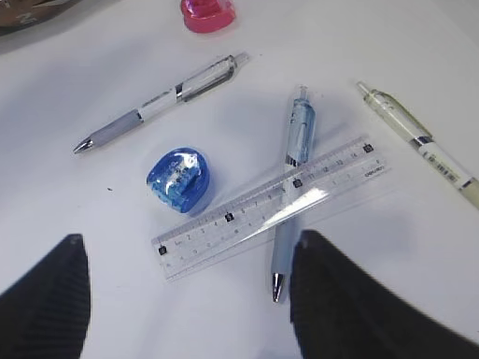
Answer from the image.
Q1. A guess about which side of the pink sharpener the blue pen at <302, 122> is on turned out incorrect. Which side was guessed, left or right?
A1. left

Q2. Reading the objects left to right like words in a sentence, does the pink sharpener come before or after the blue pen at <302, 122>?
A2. before

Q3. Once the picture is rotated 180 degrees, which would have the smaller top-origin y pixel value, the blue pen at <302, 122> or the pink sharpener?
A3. the blue pen

